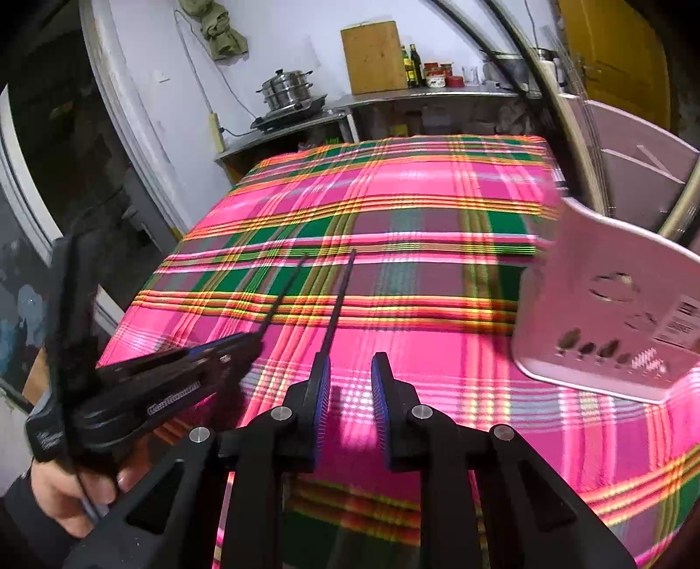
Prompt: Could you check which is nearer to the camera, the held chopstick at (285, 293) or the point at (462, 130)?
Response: Closer: the held chopstick at (285, 293)

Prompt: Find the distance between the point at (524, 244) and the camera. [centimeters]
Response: Approximately 19.6 cm.

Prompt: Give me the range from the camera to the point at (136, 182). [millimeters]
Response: 1283 mm from the camera.

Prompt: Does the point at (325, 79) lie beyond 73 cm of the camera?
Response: Yes.

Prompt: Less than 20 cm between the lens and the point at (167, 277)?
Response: No.

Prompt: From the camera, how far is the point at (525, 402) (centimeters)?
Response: Around 11.9 cm.

